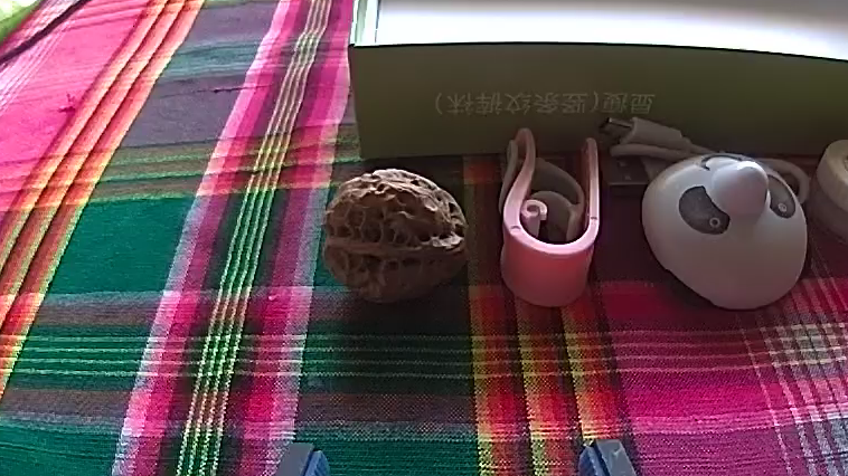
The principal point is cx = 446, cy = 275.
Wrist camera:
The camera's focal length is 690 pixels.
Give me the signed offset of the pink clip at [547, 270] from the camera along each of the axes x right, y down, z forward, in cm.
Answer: (2.1, -0.4, 14.7)
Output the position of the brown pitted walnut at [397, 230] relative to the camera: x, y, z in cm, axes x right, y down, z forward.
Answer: (-1.1, -1.2, 14.4)
